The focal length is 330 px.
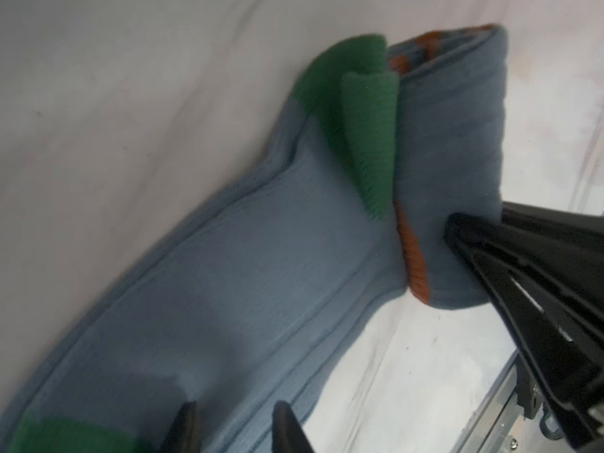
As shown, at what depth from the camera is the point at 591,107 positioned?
40.4 centimetres

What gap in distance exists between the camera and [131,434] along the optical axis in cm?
8.2

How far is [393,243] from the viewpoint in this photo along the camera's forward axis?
15.6 cm

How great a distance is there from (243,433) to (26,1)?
0.412 ft

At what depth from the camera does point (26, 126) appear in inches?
2.48

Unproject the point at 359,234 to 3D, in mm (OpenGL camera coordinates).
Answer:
(21, -3, -139)

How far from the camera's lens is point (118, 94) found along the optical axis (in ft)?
0.250

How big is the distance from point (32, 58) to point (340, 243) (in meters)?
0.107

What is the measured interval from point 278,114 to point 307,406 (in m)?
0.104

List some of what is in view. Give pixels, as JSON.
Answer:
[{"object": "socks", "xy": [229, 280]}]

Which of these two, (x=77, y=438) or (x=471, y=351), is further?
(x=471, y=351)

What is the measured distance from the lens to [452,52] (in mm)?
119

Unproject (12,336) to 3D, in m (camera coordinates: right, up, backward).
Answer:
(-0.067, -0.024, -0.065)

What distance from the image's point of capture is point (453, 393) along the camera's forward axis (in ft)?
0.809

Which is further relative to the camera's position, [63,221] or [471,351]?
[471,351]

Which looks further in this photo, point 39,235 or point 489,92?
point 489,92

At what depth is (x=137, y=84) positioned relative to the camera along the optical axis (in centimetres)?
7.9
